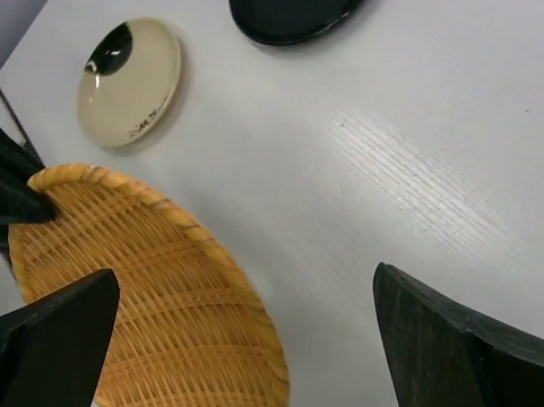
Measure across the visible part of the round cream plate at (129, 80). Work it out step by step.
True size ≈ 15.0 cm
Opposite edges: (92, 141), (165, 24)
Size in the image = √((165 − 92)² + (141 − 24)²) = 138 px
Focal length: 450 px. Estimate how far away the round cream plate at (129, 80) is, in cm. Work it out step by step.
Depth = focal length × true size / size in the image = 450 × 15.0 / 138 = 48.9 cm
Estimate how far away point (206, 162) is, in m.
0.423
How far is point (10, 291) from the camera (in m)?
0.535
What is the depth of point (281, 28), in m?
0.403
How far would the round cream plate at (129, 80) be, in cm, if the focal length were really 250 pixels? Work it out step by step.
Depth = focal length × true size / size in the image = 250 × 15.0 / 138 = 27.2 cm
